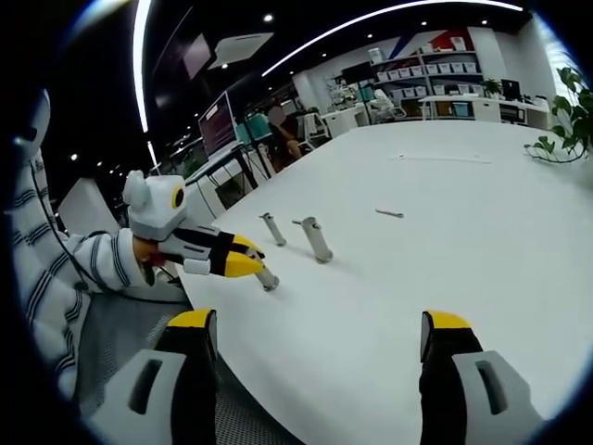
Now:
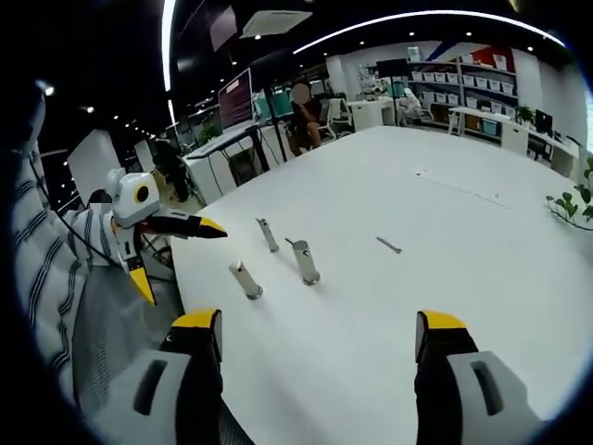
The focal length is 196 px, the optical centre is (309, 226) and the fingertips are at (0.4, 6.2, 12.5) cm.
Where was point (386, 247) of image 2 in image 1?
[387, 215]
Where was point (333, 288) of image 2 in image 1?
[347, 261]
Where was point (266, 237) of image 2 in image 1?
[272, 233]
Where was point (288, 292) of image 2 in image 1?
[304, 275]
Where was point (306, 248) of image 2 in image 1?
[315, 222]
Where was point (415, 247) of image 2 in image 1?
[414, 212]
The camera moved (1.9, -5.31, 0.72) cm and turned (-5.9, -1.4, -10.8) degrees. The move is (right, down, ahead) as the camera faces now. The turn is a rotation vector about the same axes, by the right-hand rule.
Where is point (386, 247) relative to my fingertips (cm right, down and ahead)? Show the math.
Same point in image 1: (387, 215)
Lens distortion: small
Without the rotation = (387, 215) rotated by (5.9, 1.4, 10.8) degrees = (396, 210)
Shift in y = 210 - 247 = -37 px
Pixels from centre = 210 - 226 = -16 px
Depth = (focal length * move down - pixels from centre * move ahead) / shift = (196 * (-5.31) - (-16) * 0.72) / (-37) = (-1040.76 - (-11.52)) / (-37) = -1029.24 / (-37) = 27.8 cm
Right of the camera ~ 11.5 cm
Down from the camera ~ 3.1 cm
Offset = (right, down, depth) - fingertips = (11.5, 3.1, 27.8) - (0.4, 6.2, 12.5) = (11.1, -3.1, 15.3) cm
If I closed now, would that point be between the fingertips? no
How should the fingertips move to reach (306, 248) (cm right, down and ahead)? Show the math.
Same point in image 1: (315, 222)
Lens distortion: small
Without the rotation = (315, 222) rotated by (5.9, 1.4, 10.8) degrees = (322, 203)
Shift in y = 203 - 248 = -45 px
Pixels from centre = 203 - 226 = -23 px
Depth = (focal length * move down - pixels from centre * move ahead) / shift = (196 * (-5.31) - (-23) * 0.72) / (-45) = (-1040.76 - (-16.56)) / (-45) = -1024.2 / (-45) = 22.8 cm
Right of the camera = (x - centre x) * depth / focal length = (306 - 309) * 22.8 / 196 = -0.3 cm
Down from the camera = (y - centre y) * depth / focal length = (248 - 226) * 22.8 / 196 = 2.6 cm
Offset = (right, down, depth) - fingertips = (-0.3, 2.6, 22.8) - (0.4, 6.2, 12.5) = (-0.7, -3.6, 10.3) cm
If I closed now, would that point be between the fingertips? no
